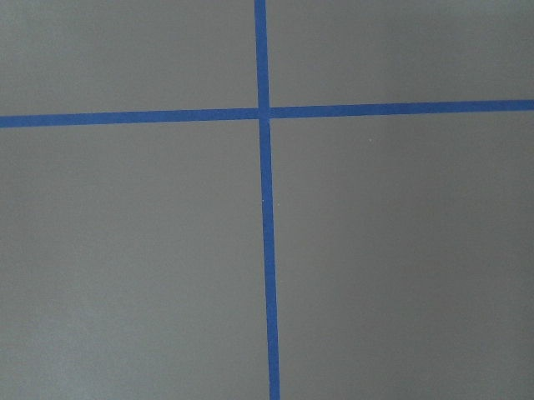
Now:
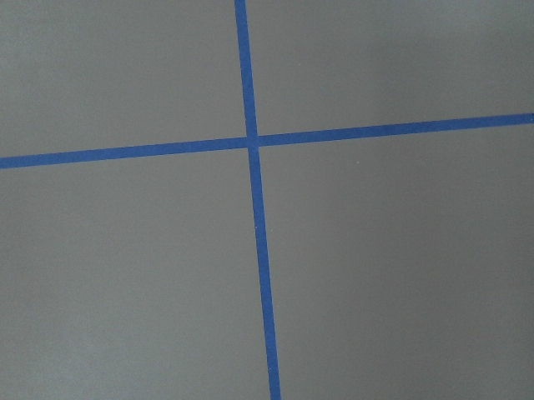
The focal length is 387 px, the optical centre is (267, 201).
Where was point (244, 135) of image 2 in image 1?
[256, 106]
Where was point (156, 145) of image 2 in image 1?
[165, 111]
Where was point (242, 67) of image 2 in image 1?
[257, 35]
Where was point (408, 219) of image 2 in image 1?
[416, 201]
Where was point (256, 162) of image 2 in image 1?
[266, 135]
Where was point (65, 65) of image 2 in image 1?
[74, 23]
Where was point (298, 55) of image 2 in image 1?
[315, 25]
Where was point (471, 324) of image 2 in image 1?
[472, 308]
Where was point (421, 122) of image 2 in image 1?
[437, 102]
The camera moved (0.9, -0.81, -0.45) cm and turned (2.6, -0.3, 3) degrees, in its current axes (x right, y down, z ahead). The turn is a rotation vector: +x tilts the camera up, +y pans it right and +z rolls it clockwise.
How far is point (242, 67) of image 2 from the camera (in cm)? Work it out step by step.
In image 1: (257, 35)
Lens distortion: small
Corrected for the turn = (257, 35) rotated by (-2.6, 0.3, -3) degrees = (251, 56)
Disparity in y = 56 - 67 = -11 px
Pixels from centre = 56 - 201 = -145 px
Depth = (focal length * move down - pixels from centre * move ahead) / disparity = (387 * (-0.81) - (-145) * (-0.45)) / (-11) = (-313.47 - 65.25) / (-11) = -378.72 / (-11) = 34.4 cm
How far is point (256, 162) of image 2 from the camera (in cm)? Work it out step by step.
In image 1: (266, 135)
Lens distortion: small
Corrected for the turn = (266, 135) rotated by (-2.6, 0.3, -3) degrees = (265, 153)
Disparity in x = 265 - 256 = 9 px, too small to triangulate
Depth by eye: about 35.8 cm
